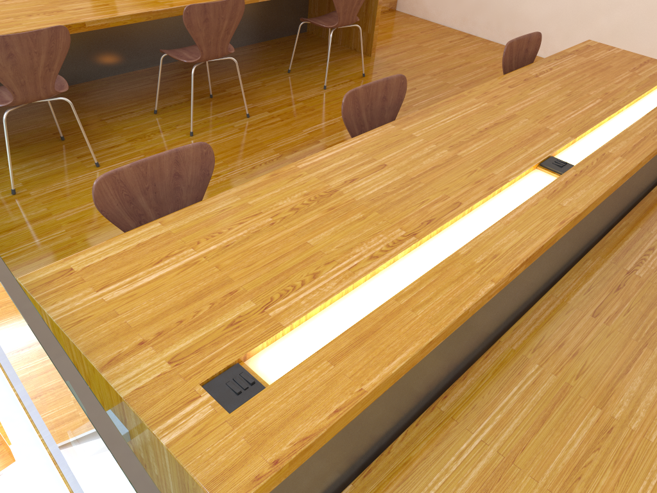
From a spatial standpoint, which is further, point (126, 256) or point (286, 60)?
point (286, 60)

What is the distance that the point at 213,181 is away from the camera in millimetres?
2825

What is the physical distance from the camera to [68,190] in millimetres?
2661

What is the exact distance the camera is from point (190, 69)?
398 cm

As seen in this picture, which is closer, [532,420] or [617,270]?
[532,420]

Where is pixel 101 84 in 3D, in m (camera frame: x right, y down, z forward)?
(-1.45, -1.04, 3.65)

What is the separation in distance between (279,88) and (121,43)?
41.7 inches

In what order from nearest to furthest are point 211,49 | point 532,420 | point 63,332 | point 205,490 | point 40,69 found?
point 205,490 < point 63,332 < point 532,420 < point 40,69 < point 211,49

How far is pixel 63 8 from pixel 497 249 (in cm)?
255

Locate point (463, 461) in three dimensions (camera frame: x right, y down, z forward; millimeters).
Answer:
(324, 515, 1366)

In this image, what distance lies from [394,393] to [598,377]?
714 mm

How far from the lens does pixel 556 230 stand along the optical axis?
1630 millimetres

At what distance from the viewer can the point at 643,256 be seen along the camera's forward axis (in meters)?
2.11

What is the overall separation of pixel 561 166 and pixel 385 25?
12.1 ft

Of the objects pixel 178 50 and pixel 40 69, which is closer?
pixel 40 69

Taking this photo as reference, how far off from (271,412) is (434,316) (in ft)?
1.48

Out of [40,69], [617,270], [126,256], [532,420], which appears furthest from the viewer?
[40,69]

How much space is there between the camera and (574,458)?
1.40 m

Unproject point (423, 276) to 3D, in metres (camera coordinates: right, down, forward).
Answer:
(0.24, 0.08, 1.41)

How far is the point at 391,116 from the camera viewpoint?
233cm

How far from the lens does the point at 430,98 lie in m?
3.92

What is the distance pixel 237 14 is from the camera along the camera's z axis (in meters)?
3.04

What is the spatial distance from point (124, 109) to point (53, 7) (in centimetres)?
67
